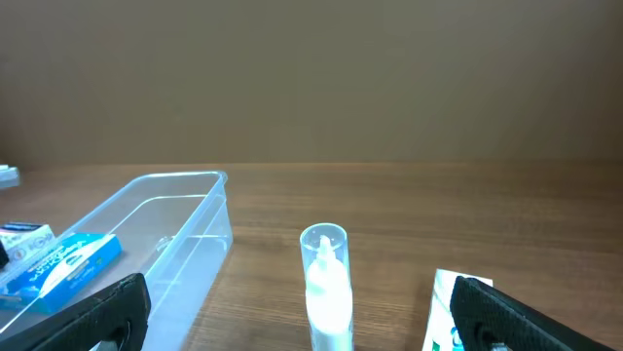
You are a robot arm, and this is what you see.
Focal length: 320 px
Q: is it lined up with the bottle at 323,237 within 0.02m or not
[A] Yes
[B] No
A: [B]
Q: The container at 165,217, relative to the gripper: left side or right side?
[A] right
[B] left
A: [B]
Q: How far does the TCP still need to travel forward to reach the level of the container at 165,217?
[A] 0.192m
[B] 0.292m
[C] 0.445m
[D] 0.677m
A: [B]
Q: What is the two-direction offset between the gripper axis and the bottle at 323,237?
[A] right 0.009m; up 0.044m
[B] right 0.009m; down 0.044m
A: [B]
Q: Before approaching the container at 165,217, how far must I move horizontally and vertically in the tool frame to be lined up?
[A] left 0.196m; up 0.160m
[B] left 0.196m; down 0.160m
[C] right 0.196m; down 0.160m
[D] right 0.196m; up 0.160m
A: [B]
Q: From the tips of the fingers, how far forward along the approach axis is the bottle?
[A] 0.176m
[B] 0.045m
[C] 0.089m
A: [C]
